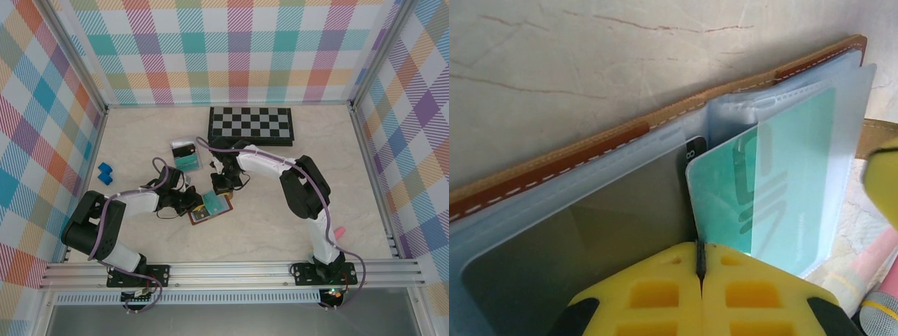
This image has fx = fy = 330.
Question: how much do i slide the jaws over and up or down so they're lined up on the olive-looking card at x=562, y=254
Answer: 28 millimetres to the left / 24 millimetres up

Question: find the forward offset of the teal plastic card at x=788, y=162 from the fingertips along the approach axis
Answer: 17 millimetres

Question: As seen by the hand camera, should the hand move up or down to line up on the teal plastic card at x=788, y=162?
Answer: up

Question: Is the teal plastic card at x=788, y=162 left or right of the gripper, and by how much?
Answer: 26 millimetres to the right

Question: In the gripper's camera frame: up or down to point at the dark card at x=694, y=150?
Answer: up

